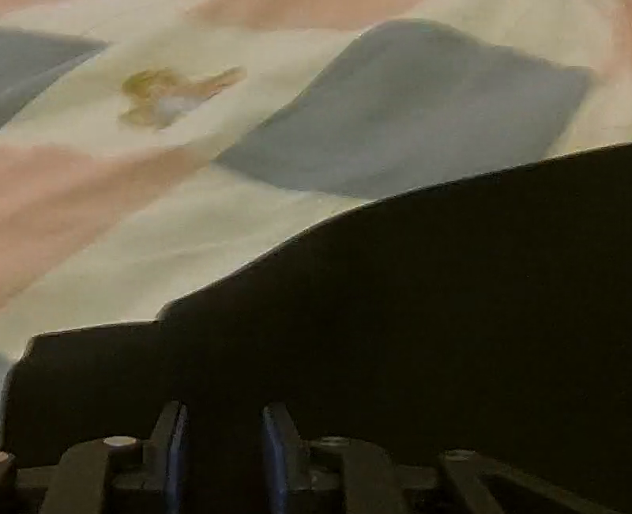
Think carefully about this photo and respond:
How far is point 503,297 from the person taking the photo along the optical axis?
0.742 ft

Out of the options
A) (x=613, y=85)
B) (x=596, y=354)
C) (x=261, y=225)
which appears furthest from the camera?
(x=613, y=85)

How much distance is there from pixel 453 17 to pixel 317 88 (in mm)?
105

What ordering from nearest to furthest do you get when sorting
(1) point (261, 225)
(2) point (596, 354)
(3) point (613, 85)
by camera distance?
(2) point (596, 354) < (1) point (261, 225) < (3) point (613, 85)

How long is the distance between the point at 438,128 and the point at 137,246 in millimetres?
157

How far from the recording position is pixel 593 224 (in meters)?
0.247

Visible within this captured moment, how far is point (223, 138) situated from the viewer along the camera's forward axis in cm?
28.6

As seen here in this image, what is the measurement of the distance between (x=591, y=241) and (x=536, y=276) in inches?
1.43

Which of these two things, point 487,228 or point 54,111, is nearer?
point 487,228

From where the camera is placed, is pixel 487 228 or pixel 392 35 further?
pixel 392 35

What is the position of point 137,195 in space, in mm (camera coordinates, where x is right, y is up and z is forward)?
(-82, 29, 262)

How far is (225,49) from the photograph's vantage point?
0.325 m

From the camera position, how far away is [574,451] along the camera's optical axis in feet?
0.624

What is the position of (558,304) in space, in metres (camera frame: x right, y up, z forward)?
(0.100, -0.019, 0.224)

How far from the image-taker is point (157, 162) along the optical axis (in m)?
0.276

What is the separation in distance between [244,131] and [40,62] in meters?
0.150

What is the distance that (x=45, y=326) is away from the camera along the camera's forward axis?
21.7 centimetres

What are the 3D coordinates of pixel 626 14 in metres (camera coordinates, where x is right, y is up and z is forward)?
(0.233, 0.176, 0.361)

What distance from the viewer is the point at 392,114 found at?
293 mm

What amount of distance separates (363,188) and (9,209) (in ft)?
0.551

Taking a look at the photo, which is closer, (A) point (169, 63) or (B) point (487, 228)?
(B) point (487, 228)

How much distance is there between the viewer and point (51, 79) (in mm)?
313
